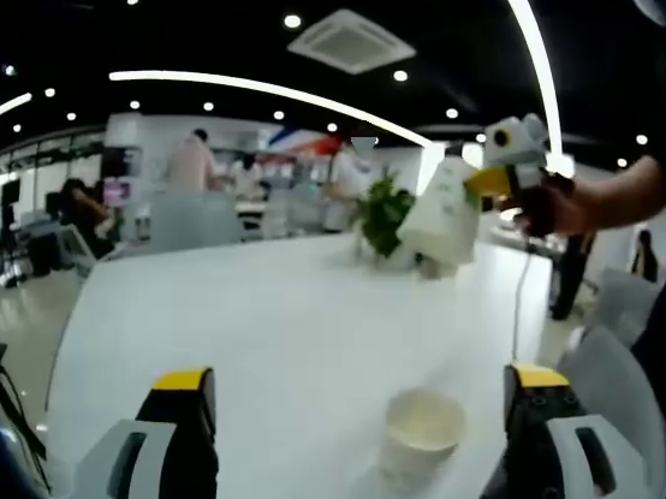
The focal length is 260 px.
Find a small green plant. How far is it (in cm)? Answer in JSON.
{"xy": [382, 213], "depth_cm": 86.9}
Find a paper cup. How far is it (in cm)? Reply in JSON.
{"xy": [421, 437], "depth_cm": 16.1}
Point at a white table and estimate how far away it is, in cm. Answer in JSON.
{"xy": [267, 326], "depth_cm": 48.5}
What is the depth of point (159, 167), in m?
3.390
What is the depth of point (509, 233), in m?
2.986
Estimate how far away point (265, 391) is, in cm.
31.4
